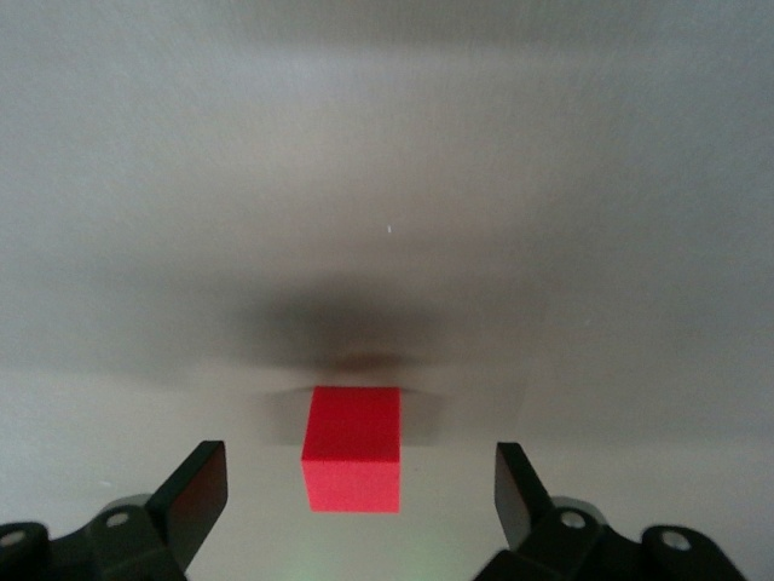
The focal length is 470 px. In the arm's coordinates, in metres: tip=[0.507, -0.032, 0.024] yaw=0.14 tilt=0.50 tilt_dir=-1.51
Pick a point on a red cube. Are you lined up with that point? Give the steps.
Red cube: pixel (351, 456)
Spot straight below the gripper: (364, 442)
Gap right in the picture ≈ -0.005 m
Gap up in the picture ≈ -0.003 m
Picture right, in the arm's axes = (cos(yaw), sin(yaw)) = (cos(0.14), sin(0.14)) = (0.990, 0.140)
Picture up, in the arm's axes = (-sin(yaw), cos(yaw)) = (-0.140, 0.990)
Move = gap right × picture right + gap up × picture up = -0.005 × (0.990, 0.140) + (-0.003) × (-0.140, 0.990) = (-0.005, -0.004) m
New position = tip + move = (0.507, -0.032) + (-0.005, -0.004) = (0.502, -0.036) m
Length of the move = √((-0.005)² + (-0.004)²) = 0.006 m
Lined up (within 0.02 m)? 0.006 < 0.02, so yes
